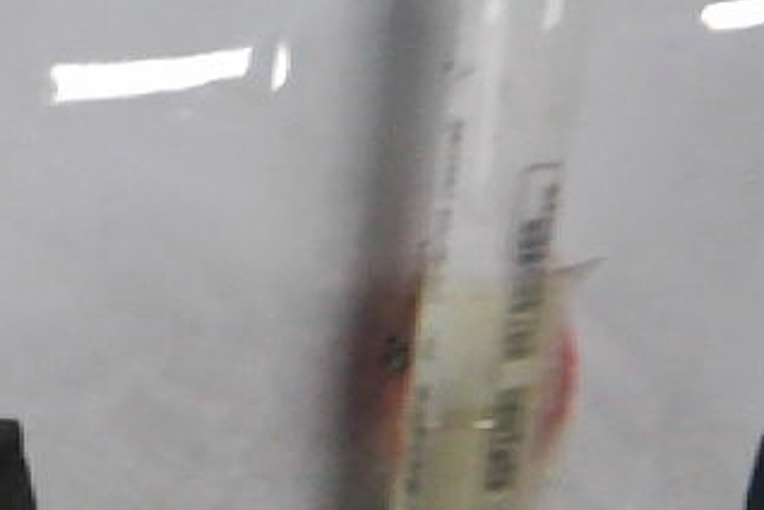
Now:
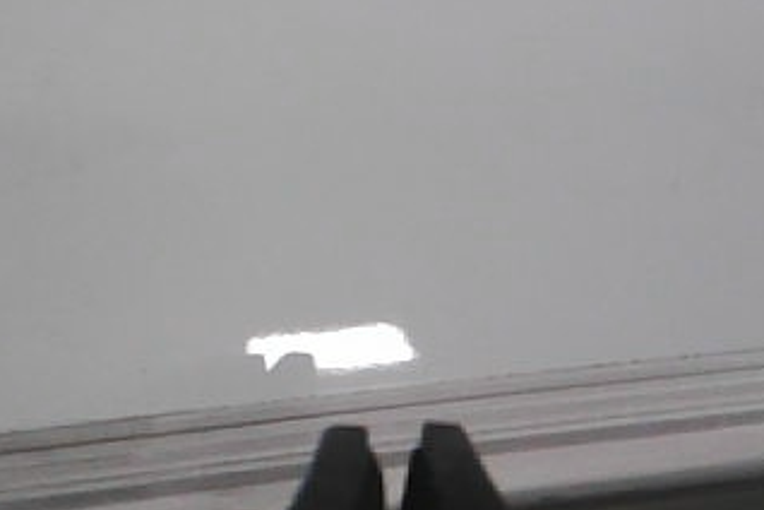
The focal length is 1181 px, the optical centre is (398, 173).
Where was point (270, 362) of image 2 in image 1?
out of view
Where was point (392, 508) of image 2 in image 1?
on the gripper
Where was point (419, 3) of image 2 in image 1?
out of view
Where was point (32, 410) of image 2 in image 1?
out of view
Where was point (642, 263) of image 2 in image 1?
out of view
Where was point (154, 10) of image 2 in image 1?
out of view
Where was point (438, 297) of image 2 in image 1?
out of view
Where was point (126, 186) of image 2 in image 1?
out of view
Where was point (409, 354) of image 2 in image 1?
out of view
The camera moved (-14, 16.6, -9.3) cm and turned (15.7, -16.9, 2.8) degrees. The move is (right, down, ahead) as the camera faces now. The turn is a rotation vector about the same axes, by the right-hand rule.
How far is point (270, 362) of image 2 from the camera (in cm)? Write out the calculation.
Same point in image 1: out of view, so can't triangulate
Depth by eye ~ 17.9 cm
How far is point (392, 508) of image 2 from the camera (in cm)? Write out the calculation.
Same point in image 1: it moves with the camera, so can't triangulate
Depth by eye ~ 12.6 cm
